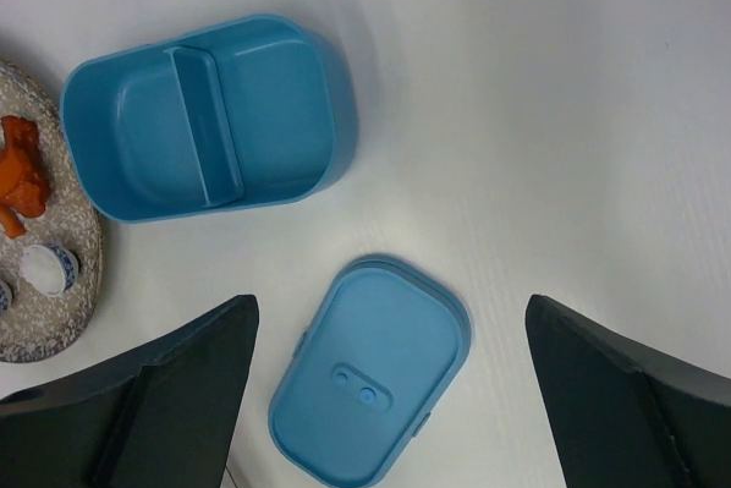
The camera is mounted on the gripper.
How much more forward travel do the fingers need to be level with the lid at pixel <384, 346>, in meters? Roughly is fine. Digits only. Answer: 0.07
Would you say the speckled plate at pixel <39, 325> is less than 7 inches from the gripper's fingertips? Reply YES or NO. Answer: NO
